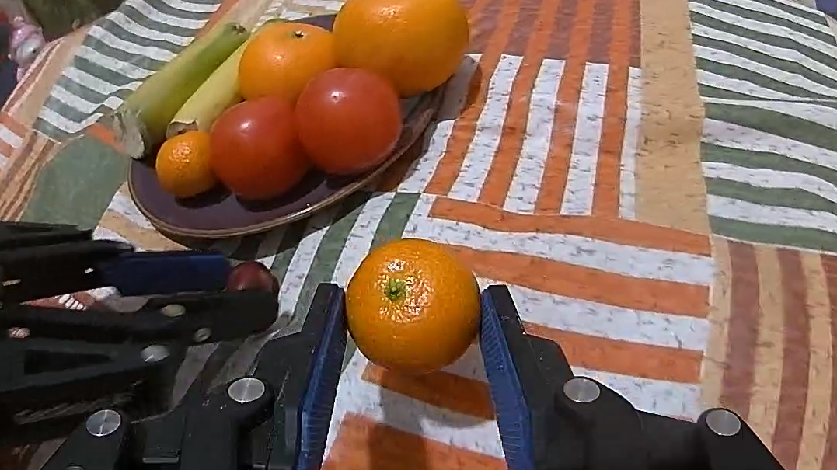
Q: If the screen darkens row by row starting at the top, which of the red tomato at column 346, row 109 or the large orange at column 402, row 28 goes dark first?
A: the large orange
Q: Calling sorted(objects, key=lambda o: o.y) on pixel coordinates with y pointing down, which is last, the red tomato at column 346, row 109 or the large orange at column 402, row 28?
A: the red tomato
